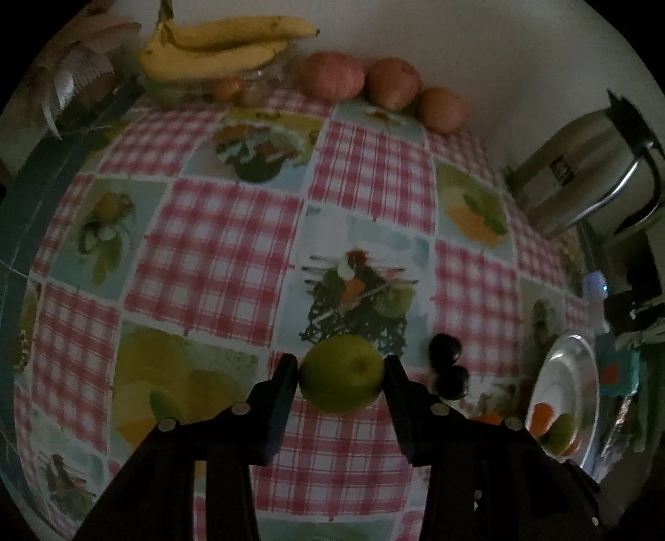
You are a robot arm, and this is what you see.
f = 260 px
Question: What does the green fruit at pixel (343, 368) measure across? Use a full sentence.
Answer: The green fruit at pixel (343, 368) is approximately 3.9 cm in width.

